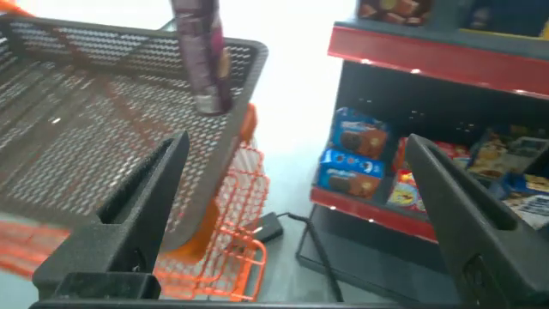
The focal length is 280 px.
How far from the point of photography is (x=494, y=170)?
1.823ft

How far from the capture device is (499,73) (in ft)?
1.086

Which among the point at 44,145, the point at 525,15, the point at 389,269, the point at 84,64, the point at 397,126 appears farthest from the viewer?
the point at 389,269

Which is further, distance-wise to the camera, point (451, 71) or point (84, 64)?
point (84, 64)

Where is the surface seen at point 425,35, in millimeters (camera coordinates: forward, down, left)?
(344, -149, -186)

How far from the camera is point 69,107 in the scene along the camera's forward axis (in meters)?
0.462

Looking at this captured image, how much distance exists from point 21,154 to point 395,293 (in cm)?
100.2

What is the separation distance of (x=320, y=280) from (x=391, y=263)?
249 mm

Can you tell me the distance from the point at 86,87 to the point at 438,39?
554 millimetres

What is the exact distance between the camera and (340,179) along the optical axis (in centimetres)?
63.4

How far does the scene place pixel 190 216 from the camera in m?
0.280

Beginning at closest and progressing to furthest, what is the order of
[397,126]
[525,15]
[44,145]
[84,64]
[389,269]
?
[525,15], [44,145], [84,64], [397,126], [389,269]

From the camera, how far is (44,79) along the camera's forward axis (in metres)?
0.501

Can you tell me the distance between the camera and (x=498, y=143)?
52.4cm

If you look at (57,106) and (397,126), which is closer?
(57,106)

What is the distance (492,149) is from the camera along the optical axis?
0.532 meters

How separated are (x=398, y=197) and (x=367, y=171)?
104 millimetres

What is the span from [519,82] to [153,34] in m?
0.523

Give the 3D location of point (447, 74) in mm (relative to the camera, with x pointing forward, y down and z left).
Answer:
(347, -102, -214)

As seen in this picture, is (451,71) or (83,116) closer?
(451,71)

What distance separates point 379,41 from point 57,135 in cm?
48.4

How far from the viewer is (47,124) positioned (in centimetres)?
44.0

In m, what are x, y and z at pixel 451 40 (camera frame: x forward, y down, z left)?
(0.337, -0.140, -0.213)
